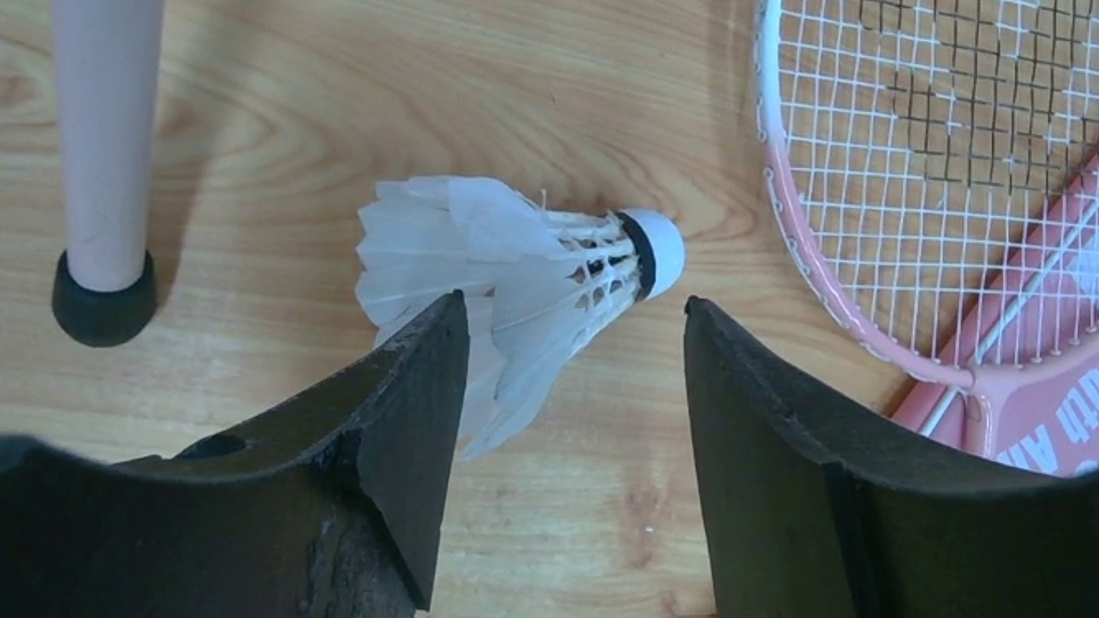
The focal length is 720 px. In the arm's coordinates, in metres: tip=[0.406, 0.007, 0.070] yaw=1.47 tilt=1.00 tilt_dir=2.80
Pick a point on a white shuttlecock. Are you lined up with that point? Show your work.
White shuttlecock: at (552, 271)
Going straight down, the gripper lands at: (557, 309)
Offset right in the image ~ -0.002 m
Offset up in the image ~ 0.009 m
Image right, in the arm's axes = (cos(yaw), sin(yaw)) = (cos(1.47), sin(1.47)) = (0.101, 0.995)
Image up, in the arm's axes = (-sin(yaw), cos(yaw)) = (-0.995, 0.101)
Move = offset right * image right + offset up * image up = -0.002 * (0.101, 0.995) + 0.009 * (-0.995, 0.101) = (-0.009, -0.001) m
New position = tip + move = (0.406, 0.007) + (-0.009, -0.001) = (0.397, 0.006) m
Distance to move = sqrt((-0.009)**2 + (-0.001)**2) = 0.009 m
Lined up (within 0.02 m)? 0.009 < 0.02, so yes
